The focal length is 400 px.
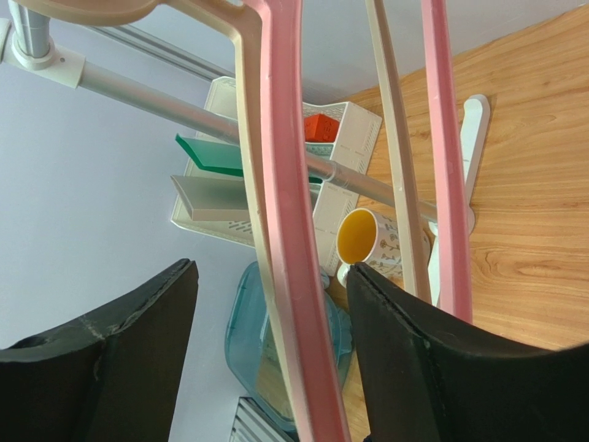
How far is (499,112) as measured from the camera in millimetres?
582

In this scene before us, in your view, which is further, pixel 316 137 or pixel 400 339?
pixel 316 137

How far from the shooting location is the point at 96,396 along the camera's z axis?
6.4cm

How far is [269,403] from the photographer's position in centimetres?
86.1

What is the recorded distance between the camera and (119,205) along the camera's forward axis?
79.2 centimetres

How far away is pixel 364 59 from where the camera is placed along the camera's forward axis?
74.6 cm

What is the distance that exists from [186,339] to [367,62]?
0.730 metres

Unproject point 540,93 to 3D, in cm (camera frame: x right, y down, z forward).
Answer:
(32.4, -16.8, 53.8)

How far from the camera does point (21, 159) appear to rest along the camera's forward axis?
696 mm

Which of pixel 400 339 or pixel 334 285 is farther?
pixel 334 285

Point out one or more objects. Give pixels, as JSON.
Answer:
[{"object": "pink hanger", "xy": [292, 239]}]

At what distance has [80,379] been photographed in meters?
0.058

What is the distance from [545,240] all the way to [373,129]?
38.4 centimetres

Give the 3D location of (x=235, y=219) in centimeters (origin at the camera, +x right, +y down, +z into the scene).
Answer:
(-10.4, -0.3, 68.7)

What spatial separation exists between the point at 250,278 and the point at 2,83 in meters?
0.623

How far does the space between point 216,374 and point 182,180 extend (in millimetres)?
471

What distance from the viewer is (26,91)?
693 mm

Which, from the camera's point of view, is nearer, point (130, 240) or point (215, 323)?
point (130, 240)
